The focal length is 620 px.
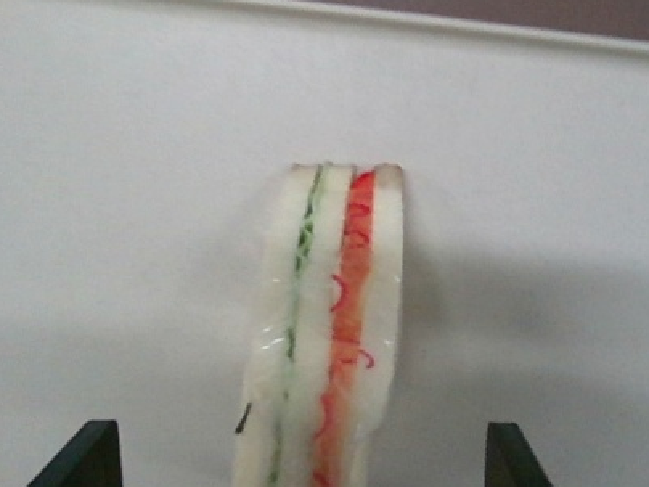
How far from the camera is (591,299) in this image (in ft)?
0.86

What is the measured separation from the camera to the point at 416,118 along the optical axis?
0.26m

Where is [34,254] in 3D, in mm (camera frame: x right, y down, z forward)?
(-128, 5, 282)

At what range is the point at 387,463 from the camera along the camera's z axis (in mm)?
284

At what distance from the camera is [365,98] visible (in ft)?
0.84

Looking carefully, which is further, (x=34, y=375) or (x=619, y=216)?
(x=34, y=375)

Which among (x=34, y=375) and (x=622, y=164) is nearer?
(x=622, y=164)

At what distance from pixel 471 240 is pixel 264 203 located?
90mm

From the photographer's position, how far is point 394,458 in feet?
0.93

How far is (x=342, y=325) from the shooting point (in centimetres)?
21.3

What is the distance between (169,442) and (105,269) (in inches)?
3.35

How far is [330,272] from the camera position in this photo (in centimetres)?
22.5

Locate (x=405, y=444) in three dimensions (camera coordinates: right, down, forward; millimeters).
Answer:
(37, 91, 281)

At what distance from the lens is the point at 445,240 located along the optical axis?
26.4cm

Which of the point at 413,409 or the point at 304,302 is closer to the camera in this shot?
the point at 304,302

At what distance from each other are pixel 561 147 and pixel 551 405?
0.372 feet

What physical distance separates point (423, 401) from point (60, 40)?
0.719 feet

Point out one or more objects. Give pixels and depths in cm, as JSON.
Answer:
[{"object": "cream tray", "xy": [61, 175], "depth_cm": 27.4}, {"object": "sandwich", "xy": [323, 362], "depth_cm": 20.7}]
